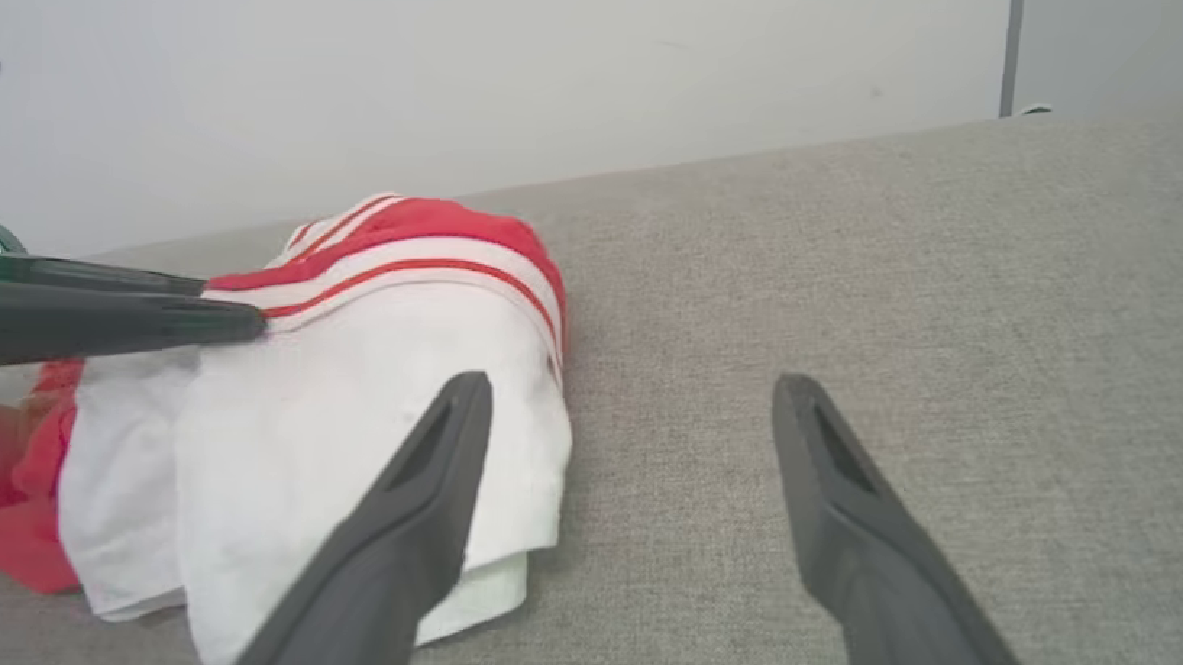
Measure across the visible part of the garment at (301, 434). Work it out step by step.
True span ≈ 13.8 cm
Endpoints: (60, 474), (561, 393)
Apparent span = √((561 - 60)² + (474 - 393)²) = 508 px
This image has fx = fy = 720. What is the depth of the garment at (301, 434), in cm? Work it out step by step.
Depth = focal length × true span / apparent span = 720 × 13.8 / 508 = 19.6 cm
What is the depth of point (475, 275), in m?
0.22
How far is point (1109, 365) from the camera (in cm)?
22.2
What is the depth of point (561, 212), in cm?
38.2
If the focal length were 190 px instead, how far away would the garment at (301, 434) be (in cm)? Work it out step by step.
Depth = focal length × true span / apparent span = 190 × 13.8 / 508 = 5.2 cm
